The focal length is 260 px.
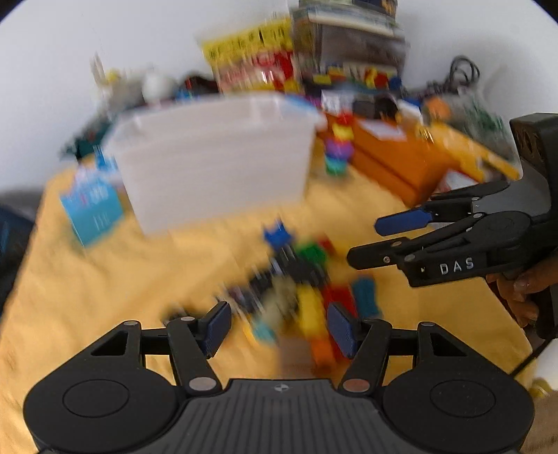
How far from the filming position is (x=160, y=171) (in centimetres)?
26.4

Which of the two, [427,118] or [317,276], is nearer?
[317,276]

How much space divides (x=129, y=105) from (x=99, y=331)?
59.7cm

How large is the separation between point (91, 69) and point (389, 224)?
1.967 ft

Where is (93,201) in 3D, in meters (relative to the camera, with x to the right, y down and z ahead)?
(-0.256, -0.066, 0.290)

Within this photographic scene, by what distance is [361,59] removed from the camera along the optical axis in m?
0.538

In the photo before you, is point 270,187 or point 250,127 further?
point 270,187

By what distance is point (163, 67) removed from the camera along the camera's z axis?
0.563m

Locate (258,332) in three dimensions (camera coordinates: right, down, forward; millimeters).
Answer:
(-16, 68, 204)

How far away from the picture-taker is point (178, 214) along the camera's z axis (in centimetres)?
31.7

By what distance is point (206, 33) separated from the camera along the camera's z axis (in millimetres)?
526

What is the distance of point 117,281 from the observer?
0.258 m

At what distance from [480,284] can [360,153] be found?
336mm

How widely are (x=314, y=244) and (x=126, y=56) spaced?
739 millimetres

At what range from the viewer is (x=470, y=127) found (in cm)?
36.6

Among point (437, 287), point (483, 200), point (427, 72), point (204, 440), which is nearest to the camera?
point (204, 440)

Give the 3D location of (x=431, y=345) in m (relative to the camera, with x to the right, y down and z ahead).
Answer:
(0.051, 0.032, 0.073)

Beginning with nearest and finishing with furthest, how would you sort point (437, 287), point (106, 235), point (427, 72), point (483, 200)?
point (483, 200) < point (437, 287) < point (106, 235) < point (427, 72)

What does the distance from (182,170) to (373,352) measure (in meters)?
0.273

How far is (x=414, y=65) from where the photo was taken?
52.5 cm

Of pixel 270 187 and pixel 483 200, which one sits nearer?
pixel 483 200

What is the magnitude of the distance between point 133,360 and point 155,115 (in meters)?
0.403

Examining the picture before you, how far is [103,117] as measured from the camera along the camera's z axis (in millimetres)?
497
